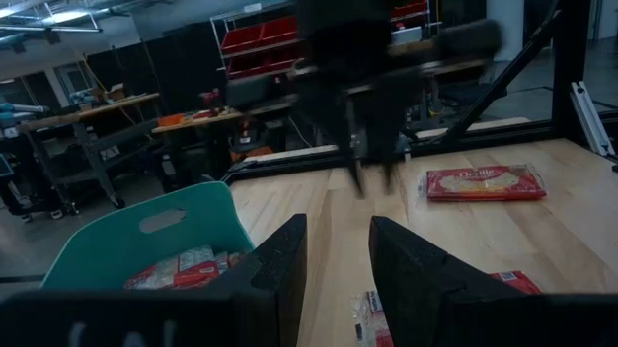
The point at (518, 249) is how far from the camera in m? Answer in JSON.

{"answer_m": 0.36}

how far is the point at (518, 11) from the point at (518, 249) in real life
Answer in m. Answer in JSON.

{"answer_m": 4.54}

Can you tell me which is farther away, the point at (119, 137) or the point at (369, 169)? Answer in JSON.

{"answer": "point at (119, 137)"}

